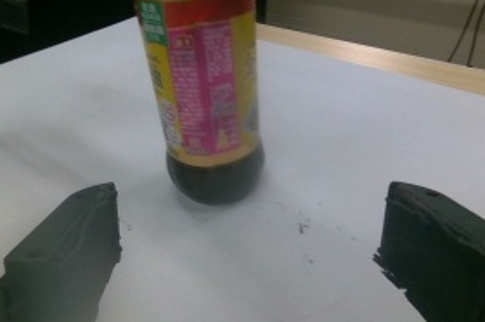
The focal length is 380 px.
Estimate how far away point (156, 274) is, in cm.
20.9
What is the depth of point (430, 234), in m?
0.077
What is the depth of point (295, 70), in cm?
39.4
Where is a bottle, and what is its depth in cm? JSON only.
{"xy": [196, 12], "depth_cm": 16.8}
